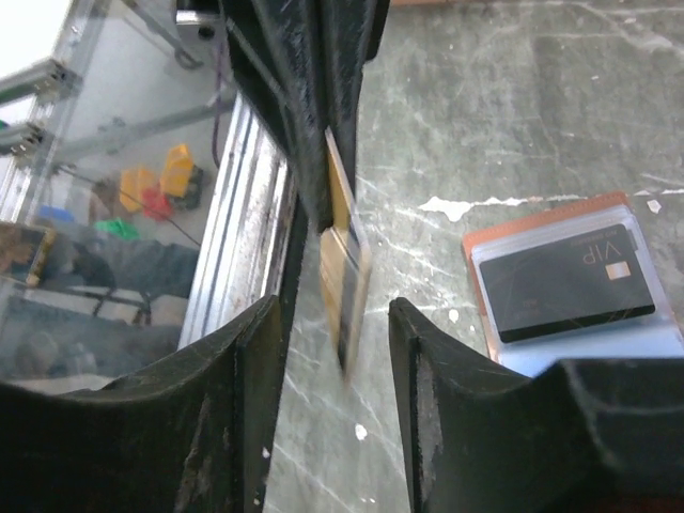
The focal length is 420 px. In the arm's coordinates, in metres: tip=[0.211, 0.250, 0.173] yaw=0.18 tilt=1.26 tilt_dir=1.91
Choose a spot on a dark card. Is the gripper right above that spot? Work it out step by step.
Dark card: pixel (578, 282)
Spot straight below the gripper: (341, 300)
Error right in the image ≈ 0.083 m
Error up in the image ≈ 0.033 m
Image right, in the arm's axes = (cos(yaw), sin(yaw)) = (cos(0.18), sin(0.18)) = (0.984, 0.179)
Image up, in the arm's axes = (-sin(yaw), cos(yaw)) = (-0.179, 0.984)
Move = error right * image right + error up * image up = 0.083 * (0.984, 0.179) + 0.033 * (-0.179, 0.984) = (0.076, 0.047) m
Target = tip + move = (0.211, 0.250) + (0.076, 0.047) = (0.287, 0.297) m
Length of the move = sqrt(0.076^2 + 0.047^2) = 0.089 m
Lined up (within 0.02 m)? 0.089 >= 0.02, so no
